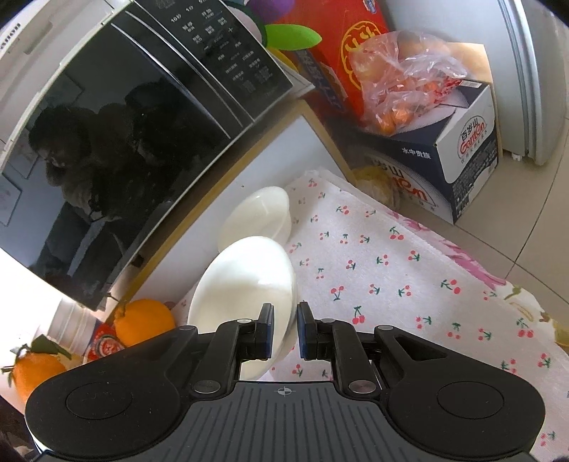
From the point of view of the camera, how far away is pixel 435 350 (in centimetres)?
6.7

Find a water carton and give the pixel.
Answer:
[462,149]

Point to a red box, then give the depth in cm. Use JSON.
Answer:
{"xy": [341, 46], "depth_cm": 39.8}

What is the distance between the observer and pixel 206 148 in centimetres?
30.4

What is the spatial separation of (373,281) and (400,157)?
1.194 ft

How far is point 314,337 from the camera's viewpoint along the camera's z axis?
0.097 meters

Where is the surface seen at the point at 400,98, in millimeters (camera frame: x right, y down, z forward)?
(207, -266, 394)

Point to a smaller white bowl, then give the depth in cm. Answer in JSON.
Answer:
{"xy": [260, 215], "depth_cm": 36.6}

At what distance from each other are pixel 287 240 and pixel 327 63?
353 millimetres

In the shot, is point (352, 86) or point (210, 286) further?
point (352, 86)

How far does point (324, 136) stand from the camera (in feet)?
1.373

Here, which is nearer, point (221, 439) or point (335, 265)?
point (221, 439)

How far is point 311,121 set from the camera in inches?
15.54

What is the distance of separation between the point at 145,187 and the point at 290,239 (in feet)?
0.648

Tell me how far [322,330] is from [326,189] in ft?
0.875

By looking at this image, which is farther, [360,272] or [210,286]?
[360,272]

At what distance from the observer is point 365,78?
1.428 ft

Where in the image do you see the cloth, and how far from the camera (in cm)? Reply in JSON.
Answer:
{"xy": [391, 284], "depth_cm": 22.7}

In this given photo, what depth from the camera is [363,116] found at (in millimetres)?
504

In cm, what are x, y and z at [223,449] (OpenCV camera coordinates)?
(-1.1, 3.6, 3.7)

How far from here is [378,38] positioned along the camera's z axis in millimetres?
375
